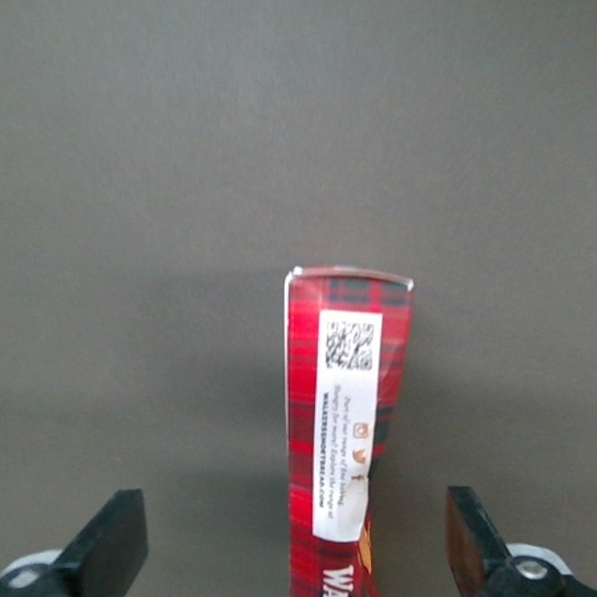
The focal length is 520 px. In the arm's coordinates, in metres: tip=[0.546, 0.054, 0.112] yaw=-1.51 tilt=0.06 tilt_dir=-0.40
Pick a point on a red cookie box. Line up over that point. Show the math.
Red cookie box: at (346, 454)
Spot straight below the gripper: (292, 478)
Error right in the image ≈ 0.018 m
Error up in the image ≈ 0.010 m
Image right, in the arm's axes = (cos(yaw), sin(yaw)) = (cos(-1.51), sin(-1.51)) = (0.061, -0.998)
Image up, in the arm's axes = (-sin(yaw), cos(yaw)) = (0.998, 0.061)
Move = error right * image right + error up * image up = 0.018 * (0.061, -0.998) + 0.010 * (0.998, 0.061) = (0.011, -0.017) m
Goal = tip + move = (0.546, 0.054) + (0.011, -0.017) = (0.557, 0.037) m
Distance to move = sqrt(0.011^2 + (-0.017)^2) = 0.02025 m
Lined up before moving (within 0.02 m)? 0.02025 >= 0.02, so no
